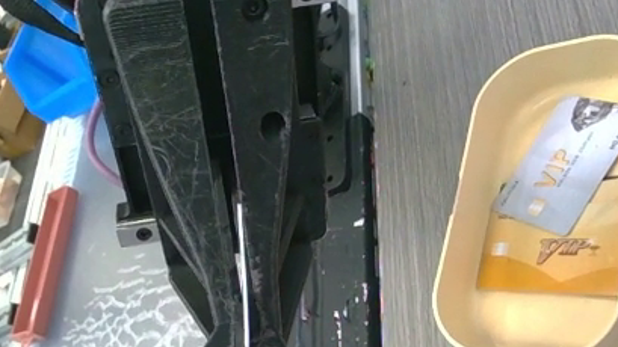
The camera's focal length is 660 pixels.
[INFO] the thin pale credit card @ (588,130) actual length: 84 mm
